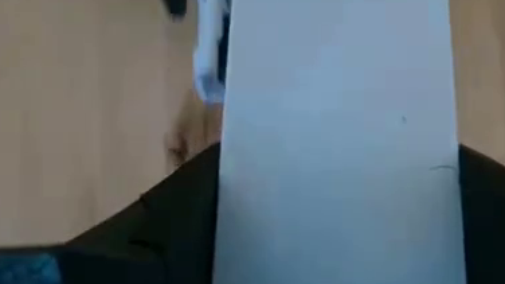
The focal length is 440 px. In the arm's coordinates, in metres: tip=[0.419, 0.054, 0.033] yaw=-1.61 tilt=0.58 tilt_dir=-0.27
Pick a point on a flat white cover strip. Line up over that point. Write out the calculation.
Flat white cover strip: at (332, 133)
Spot straight below the gripper: (339, 170)
Gap right in the image ≈ -0.006 m
Gap up in the image ≈ 0.007 m
Image right, in the arm's axes = (cos(yaw), sin(yaw)) = (cos(-1.61), sin(-1.61)) = (-0.039, -0.999)
Image up, in the arm's axes = (-sin(yaw), cos(yaw)) = (0.999, -0.039)
Move = gap right · image right + gap up · image up = -0.006 · (-0.039, -0.999) + 0.007 · (0.999, -0.039) = (0.007, 0.006) m
Goal = tip + move = (0.419, 0.054) + (0.007, 0.006) = (0.426, 0.060) m
Distance to move = √(0.007² + 0.006²) = 0.009 m
Lined up before moving (within 0.02 m)? 0.009 < 0.02, so yes
